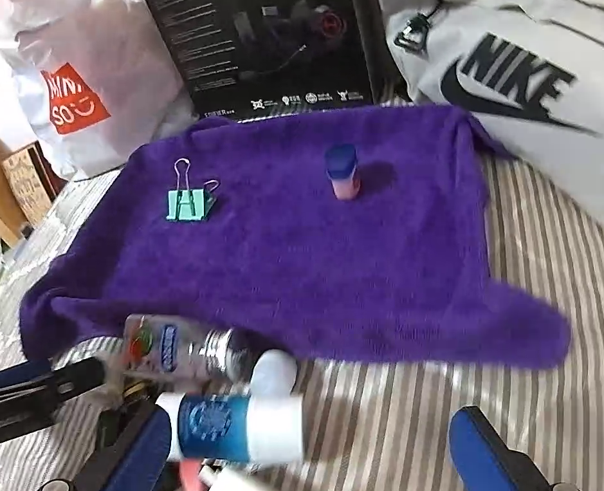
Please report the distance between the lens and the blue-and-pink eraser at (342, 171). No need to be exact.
27 centimeters

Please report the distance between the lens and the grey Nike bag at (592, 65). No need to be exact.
18 centimeters

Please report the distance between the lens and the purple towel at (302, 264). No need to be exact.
27 centimeters

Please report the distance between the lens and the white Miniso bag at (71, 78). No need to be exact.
33 centimeters

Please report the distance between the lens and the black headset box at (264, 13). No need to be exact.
34 centimeters

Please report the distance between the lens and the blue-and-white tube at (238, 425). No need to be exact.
17 centimeters

